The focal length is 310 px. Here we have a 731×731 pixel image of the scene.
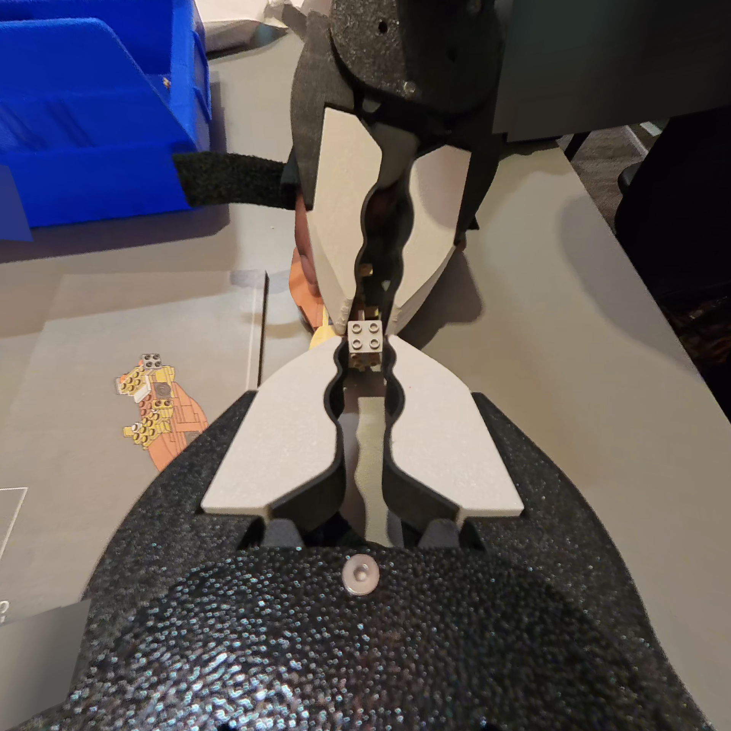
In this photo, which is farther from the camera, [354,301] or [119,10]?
[119,10]

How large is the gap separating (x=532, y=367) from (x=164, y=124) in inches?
10.04

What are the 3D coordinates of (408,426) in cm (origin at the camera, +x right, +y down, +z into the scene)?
(1.1, 1.6, 8.2)

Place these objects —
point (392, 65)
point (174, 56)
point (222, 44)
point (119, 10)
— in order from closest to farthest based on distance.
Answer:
1. point (392, 65)
2. point (174, 56)
3. point (119, 10)
4. point (222, 44)

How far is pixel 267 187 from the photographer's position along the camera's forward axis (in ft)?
0.51

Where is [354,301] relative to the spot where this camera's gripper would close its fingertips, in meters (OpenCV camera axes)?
(-0.005, -0.021, 0.012)

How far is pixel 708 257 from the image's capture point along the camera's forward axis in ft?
0.70

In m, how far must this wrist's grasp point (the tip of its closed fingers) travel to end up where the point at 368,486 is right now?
0.07

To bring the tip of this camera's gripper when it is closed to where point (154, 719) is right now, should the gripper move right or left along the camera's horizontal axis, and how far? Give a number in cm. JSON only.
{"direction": "left", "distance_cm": 2.4}

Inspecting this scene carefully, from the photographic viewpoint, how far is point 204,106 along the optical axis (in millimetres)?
216

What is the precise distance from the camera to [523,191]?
25.4cm

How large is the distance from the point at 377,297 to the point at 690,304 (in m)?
0.24

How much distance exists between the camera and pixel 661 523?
15.6cm

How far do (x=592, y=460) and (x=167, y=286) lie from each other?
10.74 inches

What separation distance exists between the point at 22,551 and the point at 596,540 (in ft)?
0.71

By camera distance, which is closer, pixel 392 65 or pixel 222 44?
pixel 392 65

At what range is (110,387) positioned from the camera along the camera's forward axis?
16.9 centimetres

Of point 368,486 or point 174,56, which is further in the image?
point 174,56

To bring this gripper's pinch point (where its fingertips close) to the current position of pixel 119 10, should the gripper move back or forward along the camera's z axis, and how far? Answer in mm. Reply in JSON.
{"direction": "forward", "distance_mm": 110}

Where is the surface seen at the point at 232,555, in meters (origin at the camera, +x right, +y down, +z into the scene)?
(-0.024, 0.034, 0.055)

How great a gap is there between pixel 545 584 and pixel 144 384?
19.6 centimetres

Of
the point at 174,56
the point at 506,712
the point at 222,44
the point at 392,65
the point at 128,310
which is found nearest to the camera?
the point at 506,712

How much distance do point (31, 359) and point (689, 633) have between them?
1.176 ft

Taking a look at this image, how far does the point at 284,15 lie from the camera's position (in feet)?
1.17

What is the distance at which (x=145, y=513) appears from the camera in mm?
61

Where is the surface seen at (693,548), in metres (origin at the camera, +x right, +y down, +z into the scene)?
(0.162, 0.091, 0.152)

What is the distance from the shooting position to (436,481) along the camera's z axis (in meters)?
0.07
